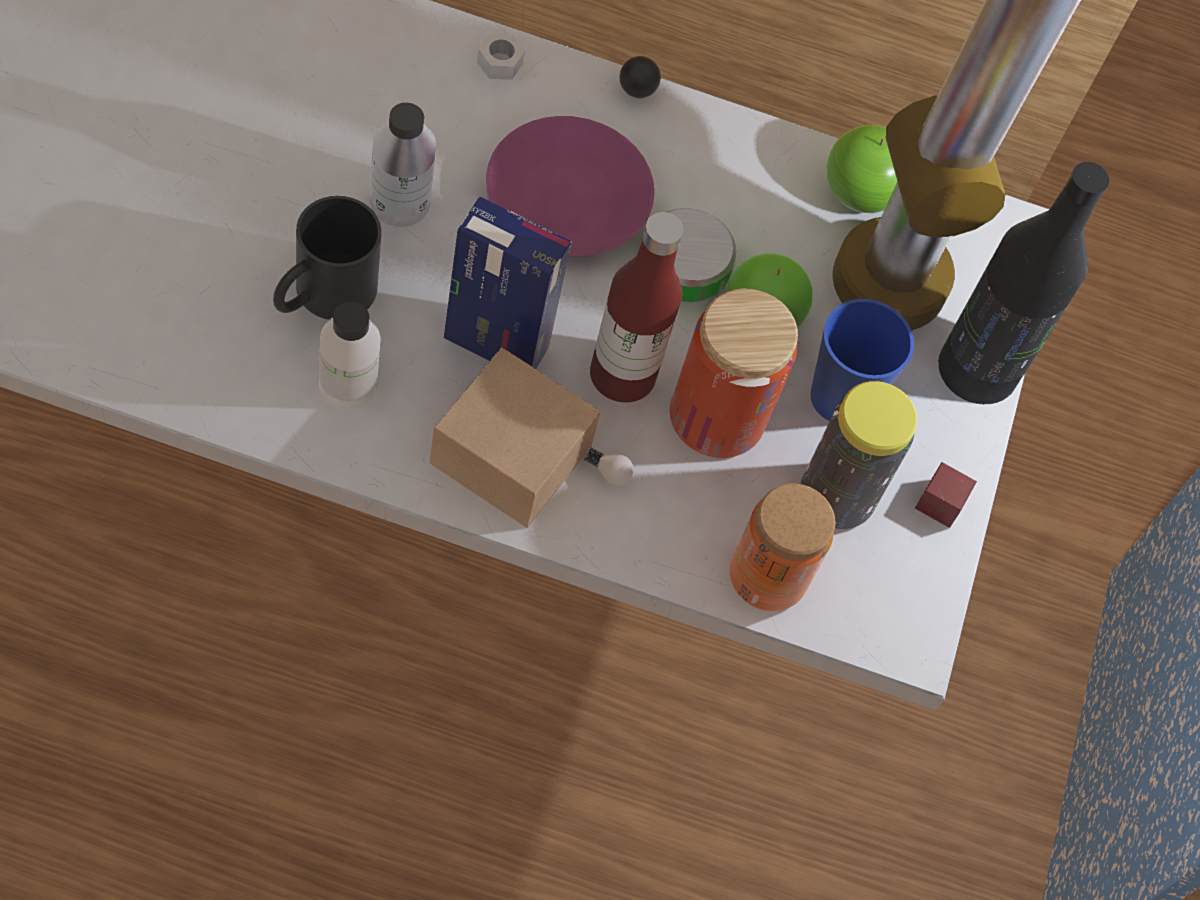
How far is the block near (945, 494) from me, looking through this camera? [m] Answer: 1.77 meters
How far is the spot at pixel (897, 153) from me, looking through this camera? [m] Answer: 1.74 meters
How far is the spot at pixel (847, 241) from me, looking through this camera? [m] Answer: 1.89 meters
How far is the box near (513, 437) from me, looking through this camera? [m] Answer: 1.71 meters
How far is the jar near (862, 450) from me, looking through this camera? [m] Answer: 1.66 meters
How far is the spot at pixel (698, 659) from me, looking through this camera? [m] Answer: 2.40 meters
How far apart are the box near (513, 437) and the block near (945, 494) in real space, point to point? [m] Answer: 0.38 meters
